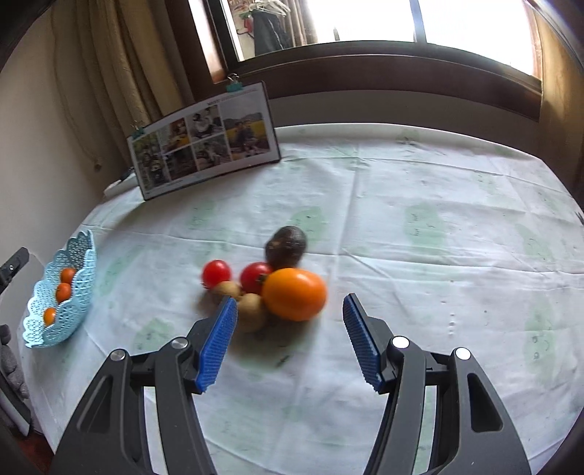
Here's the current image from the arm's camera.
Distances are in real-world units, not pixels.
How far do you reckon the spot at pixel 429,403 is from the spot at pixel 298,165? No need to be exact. roughly 13 inches
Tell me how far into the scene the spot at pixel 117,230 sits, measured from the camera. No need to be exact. roughly 13 inches
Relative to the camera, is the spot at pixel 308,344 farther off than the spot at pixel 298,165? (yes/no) no
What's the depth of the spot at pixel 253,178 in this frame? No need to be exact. roughly 13 inches
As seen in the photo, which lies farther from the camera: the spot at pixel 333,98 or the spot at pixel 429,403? the spot at pixel 333,98
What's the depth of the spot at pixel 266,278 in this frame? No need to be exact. roughly 6 inches
